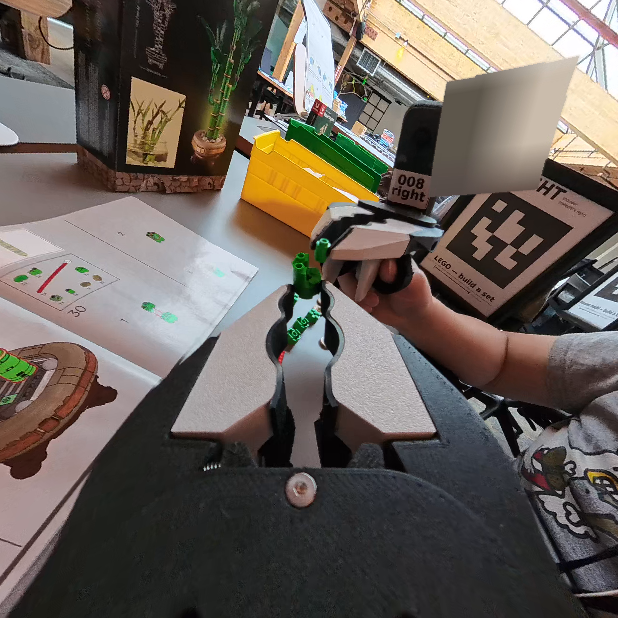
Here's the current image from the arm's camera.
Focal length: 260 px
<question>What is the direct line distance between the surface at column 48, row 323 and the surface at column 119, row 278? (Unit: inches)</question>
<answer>2.7 inches</answer>
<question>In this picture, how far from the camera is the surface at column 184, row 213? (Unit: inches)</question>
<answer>13.9 inches</answer>
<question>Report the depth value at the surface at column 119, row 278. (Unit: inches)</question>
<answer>8.9 inches</answer>
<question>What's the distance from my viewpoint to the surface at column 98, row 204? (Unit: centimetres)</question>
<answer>28.0 centimetres</answer>
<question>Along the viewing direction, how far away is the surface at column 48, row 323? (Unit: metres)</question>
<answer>0.168 metres</answer>
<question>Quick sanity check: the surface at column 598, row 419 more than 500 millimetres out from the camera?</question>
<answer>no</answer>
